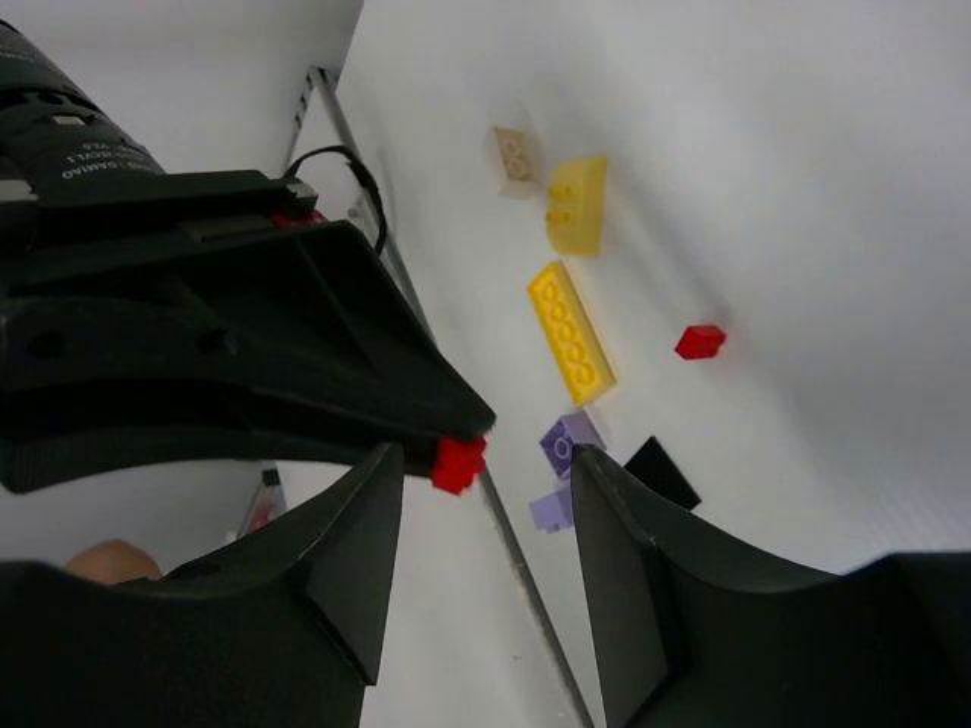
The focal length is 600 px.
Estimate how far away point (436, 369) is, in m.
0.18
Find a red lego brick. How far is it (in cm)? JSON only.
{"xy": [700, 342], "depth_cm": 30.6}
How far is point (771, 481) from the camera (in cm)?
29.9
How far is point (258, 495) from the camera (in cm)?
100.3
